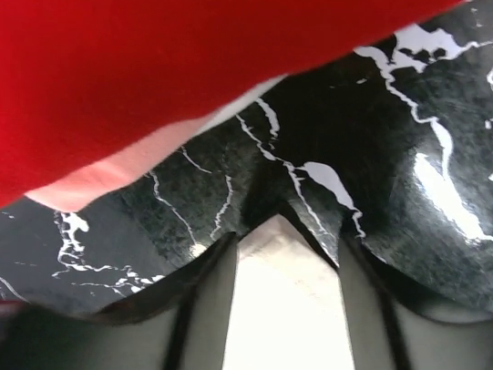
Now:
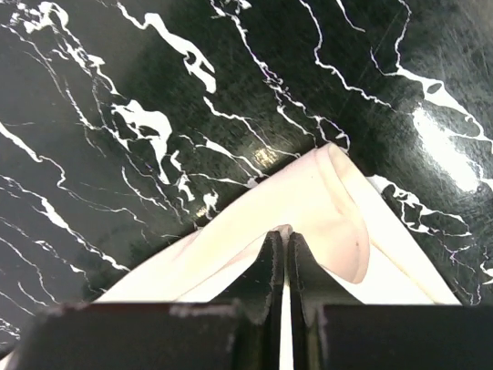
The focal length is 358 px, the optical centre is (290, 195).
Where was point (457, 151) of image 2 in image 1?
out of view
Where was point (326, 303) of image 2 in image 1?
on the gripper
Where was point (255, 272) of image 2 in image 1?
on the gripper
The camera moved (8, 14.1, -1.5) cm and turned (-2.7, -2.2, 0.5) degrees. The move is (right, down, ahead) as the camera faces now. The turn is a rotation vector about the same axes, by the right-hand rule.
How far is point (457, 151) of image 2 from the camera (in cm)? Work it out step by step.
Same point in image 1: out of view, so can't triangulate
Estimated depth ~ 19.0 cm
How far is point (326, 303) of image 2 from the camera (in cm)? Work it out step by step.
Same point in image 1: it moves with the camera, so can't triangulate
Estimated depth ~ 7.5 cm
